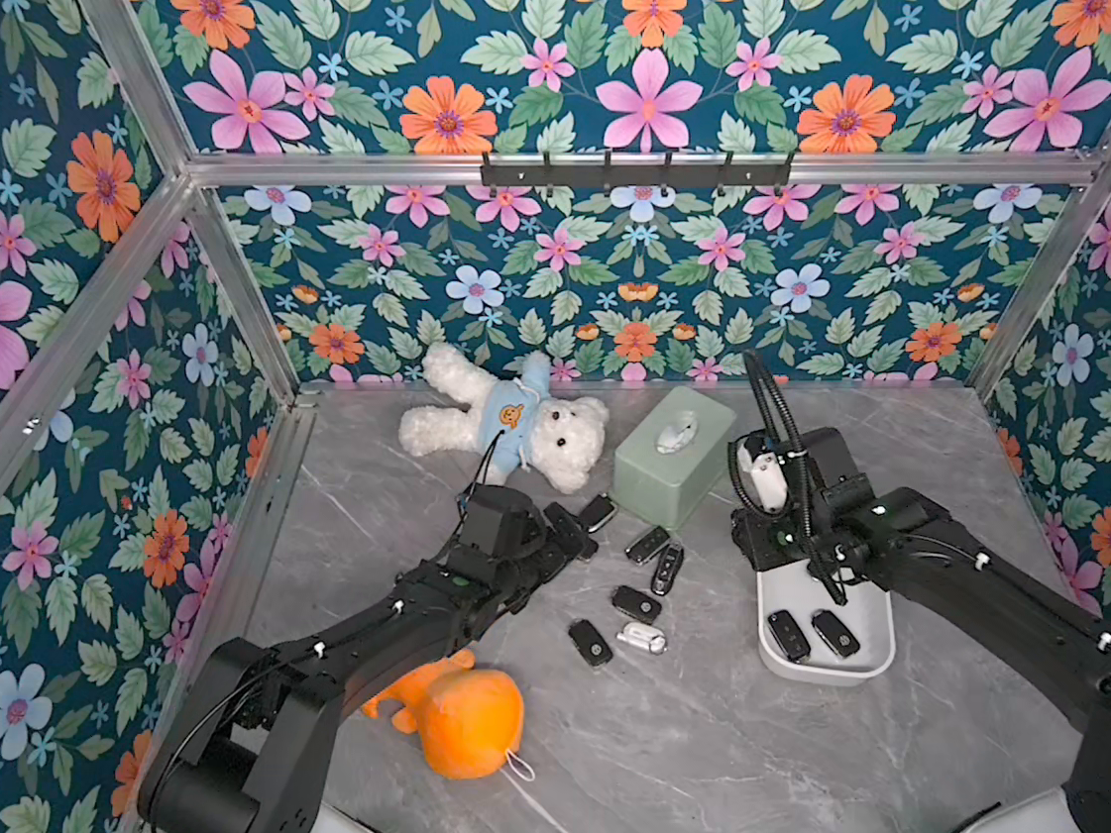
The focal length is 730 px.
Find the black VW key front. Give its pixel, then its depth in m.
(594, 651), 0.919 m
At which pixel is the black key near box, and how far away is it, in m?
(792, 641), 0.921 m
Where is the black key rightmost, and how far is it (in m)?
(831, 628), 0.937 m
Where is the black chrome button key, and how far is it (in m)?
(647, 544), 1.007 m
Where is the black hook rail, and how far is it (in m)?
(670, 175), 0.933 m
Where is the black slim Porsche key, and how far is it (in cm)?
(669, 561), 99.6 cm
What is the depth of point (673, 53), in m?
0.85
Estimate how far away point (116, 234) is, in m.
0.85
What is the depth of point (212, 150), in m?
0.94
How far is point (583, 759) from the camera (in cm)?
85.1
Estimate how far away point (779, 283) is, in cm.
111.3
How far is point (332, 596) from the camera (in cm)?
98.7
